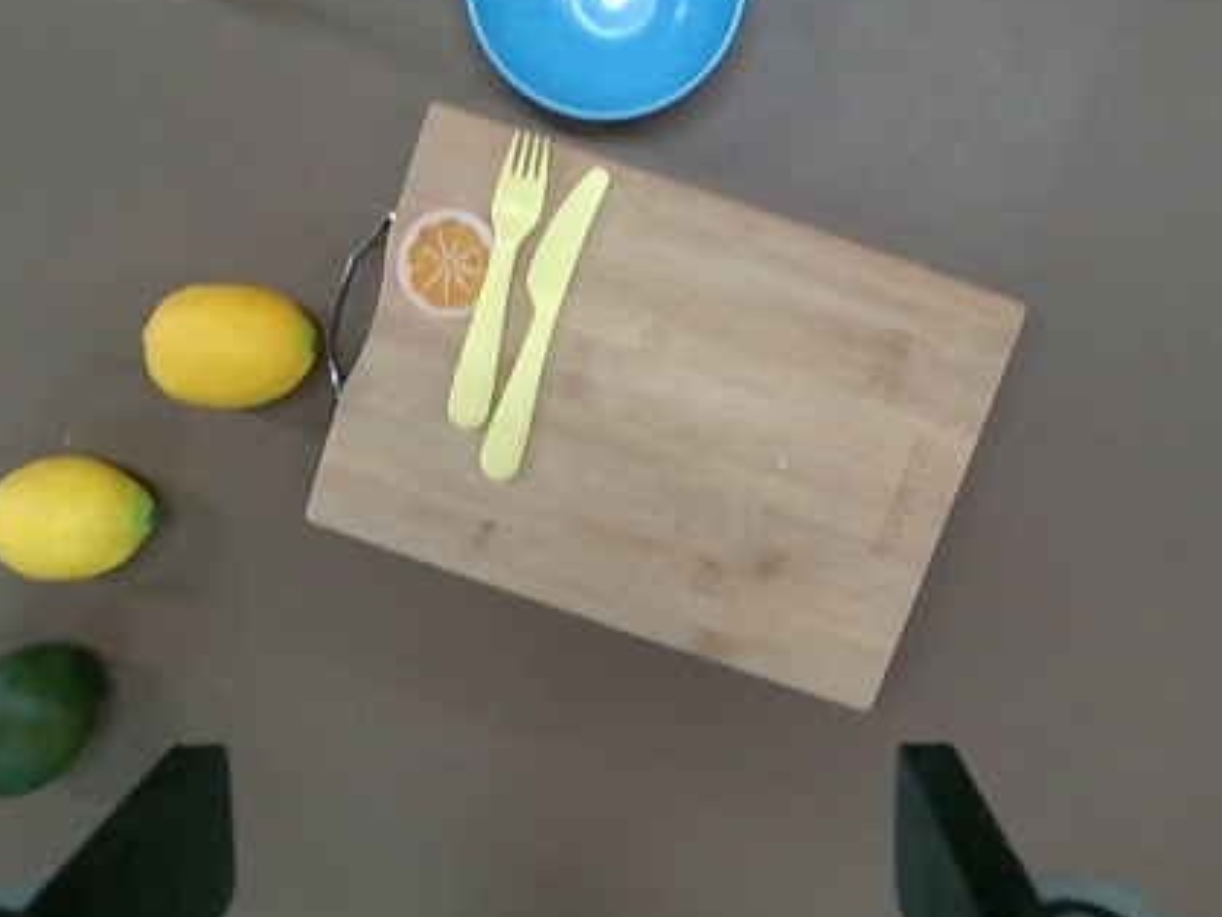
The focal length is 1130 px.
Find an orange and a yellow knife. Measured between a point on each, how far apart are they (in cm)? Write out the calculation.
Orange: at (443, 254), depth ≈ 59.3 cm
Yellow knife: at (501, 452), depth ≈ 60.5 cm
Difference across the image ≈ 10.9 cm
Depth difference = 60.5 − 59.3 = 1.2 cm
Distance = √(difference across the image² + depth difference²) = √(10.9² + 1.2²) = 11.0 cm
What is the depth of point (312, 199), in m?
0.61
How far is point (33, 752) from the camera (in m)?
0.59
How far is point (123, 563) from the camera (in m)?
0.64
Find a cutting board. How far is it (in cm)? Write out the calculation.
Location: (766, 400)
Opposite edges: (376, 309), (946, 512)
Size in pixels = √((946 − 376)² + (512 − 309)²) = 605 px
Actual size ≈ 32.3 cm
Depth = focal length × actual size / size in pixels = 1130 × 32.3 / 605 = 60.3 cm
